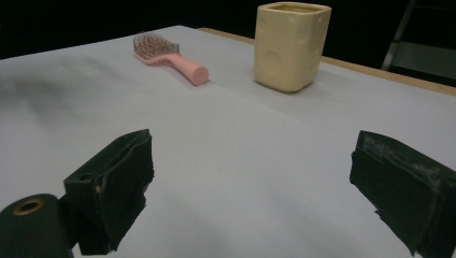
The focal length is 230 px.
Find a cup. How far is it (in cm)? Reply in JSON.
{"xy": [291, 23], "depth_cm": 28.5}
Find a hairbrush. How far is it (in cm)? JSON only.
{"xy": [156, 51], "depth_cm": 44.4}
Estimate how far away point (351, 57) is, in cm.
169.0
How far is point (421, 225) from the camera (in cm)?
6.1
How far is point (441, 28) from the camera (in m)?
1.290
